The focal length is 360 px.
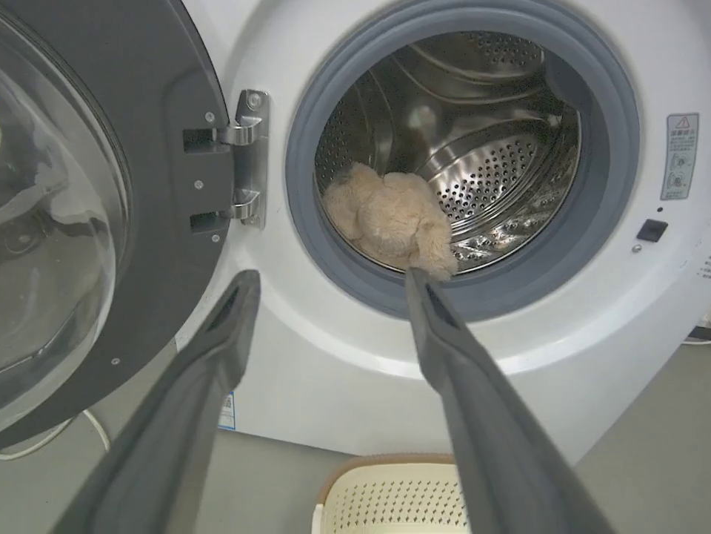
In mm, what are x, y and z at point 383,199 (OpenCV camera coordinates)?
(35, -90, 485)

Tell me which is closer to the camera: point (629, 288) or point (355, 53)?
point (355, 53)

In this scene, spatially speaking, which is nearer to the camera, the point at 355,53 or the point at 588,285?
the point at 355,53

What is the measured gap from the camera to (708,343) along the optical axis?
3.405 feet

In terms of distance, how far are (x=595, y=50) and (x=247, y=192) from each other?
0.337m

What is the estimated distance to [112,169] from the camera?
0.259 m

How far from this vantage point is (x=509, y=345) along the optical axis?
460 millimetres

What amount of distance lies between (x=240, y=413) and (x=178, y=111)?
1.493ft

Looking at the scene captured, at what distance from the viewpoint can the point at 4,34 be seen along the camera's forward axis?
0.598ft

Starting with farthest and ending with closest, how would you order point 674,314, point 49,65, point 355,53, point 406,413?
point 406,413
point 674,314
point 355,53
point 49,65

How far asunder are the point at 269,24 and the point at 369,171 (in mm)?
236

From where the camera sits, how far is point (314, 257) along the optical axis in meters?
0.420

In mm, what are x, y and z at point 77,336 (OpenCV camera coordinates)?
(-205, 51, 257)

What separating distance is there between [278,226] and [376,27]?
0.218 metres

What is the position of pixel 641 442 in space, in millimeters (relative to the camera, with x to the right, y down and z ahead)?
(578, 356, 738)

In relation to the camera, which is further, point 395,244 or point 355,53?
point 395,244

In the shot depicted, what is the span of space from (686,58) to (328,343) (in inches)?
17.75

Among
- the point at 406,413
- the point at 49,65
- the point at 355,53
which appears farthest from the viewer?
the point at 406,413

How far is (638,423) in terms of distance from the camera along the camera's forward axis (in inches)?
30.55

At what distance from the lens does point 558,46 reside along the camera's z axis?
290 millimetres

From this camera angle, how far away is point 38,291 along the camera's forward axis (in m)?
0.262

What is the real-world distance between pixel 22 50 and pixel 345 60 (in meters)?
0.227

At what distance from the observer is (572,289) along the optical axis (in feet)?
1.359
